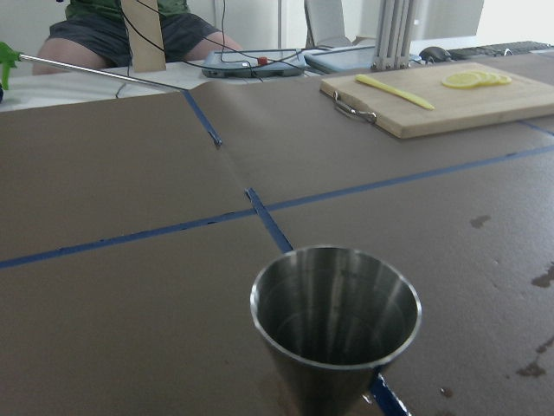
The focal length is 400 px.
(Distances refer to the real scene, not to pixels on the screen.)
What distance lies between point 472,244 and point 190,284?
221 millimetres

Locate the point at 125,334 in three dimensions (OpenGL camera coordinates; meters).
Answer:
(-0.094, -0.077, -0.250)

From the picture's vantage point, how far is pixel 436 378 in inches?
8.69

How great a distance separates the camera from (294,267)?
0.139m

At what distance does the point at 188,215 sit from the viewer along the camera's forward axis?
36.0 cm

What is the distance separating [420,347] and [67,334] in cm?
21.6

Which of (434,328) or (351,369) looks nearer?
(351,369)

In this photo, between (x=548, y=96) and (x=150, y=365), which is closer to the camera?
(x=150, y=365)

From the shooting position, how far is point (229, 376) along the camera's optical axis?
0.224m

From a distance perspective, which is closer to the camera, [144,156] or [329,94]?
[144,156]

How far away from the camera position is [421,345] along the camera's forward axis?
240 mm

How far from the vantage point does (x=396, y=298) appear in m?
0.129

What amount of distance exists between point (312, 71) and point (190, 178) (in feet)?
2.761

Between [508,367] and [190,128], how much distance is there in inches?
17.45

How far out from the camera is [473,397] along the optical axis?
8.31 inches

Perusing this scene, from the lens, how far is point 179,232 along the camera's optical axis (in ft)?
1.111

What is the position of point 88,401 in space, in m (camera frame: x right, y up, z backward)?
(-0.100, -0.101, -0.212)

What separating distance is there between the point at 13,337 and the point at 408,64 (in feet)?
2.495

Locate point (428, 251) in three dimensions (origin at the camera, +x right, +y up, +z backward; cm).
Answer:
(11.7, -3.2, -31.4)

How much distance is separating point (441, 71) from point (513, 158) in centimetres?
31.5

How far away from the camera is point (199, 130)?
1.740 ft

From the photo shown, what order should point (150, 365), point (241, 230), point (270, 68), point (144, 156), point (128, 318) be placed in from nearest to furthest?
point (150, 365) → point (128, 318) → point (241, 230) → point (144, 156) → point (270, 68)

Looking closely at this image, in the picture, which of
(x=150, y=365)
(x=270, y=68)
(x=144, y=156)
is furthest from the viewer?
(x=270, y=68)
